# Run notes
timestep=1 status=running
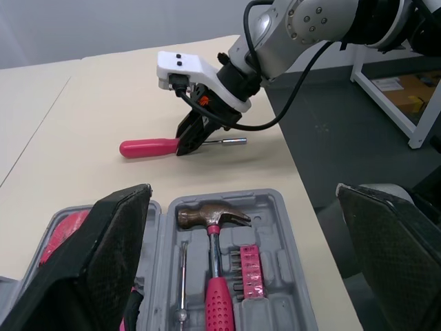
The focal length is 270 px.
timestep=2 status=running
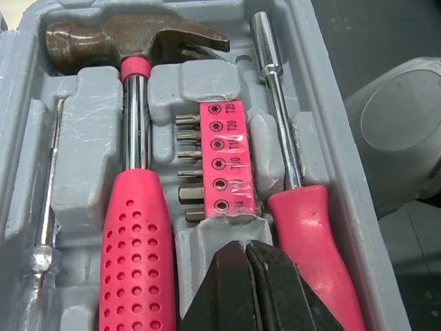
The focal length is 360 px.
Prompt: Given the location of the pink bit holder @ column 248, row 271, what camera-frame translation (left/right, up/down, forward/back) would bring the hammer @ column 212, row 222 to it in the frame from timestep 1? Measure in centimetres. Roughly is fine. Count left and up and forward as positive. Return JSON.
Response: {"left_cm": -3, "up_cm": -3, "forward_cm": -3}

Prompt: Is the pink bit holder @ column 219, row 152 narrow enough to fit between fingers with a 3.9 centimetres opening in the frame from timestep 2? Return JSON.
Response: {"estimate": true}

